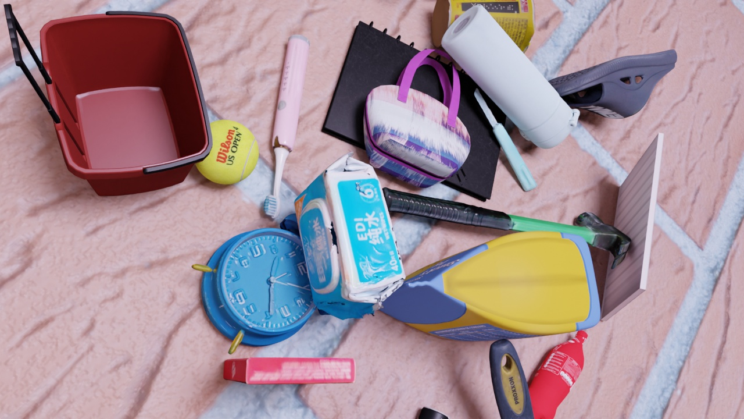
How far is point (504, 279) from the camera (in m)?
0.502
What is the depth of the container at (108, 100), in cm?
45.2
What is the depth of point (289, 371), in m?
0.464
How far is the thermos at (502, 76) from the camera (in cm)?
67.7
